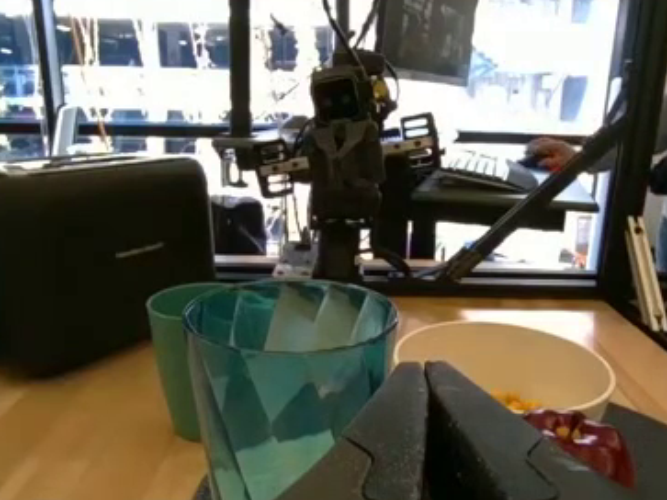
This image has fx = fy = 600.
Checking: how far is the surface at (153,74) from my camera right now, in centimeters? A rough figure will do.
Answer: 355
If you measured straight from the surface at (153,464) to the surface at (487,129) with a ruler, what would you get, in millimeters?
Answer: 3488
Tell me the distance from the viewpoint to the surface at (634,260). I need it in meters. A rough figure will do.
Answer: 0.72
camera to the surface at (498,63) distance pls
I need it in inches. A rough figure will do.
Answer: 139
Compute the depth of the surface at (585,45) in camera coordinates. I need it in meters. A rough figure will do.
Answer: 3.49
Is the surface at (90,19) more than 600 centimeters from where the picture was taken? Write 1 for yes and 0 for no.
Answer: 0
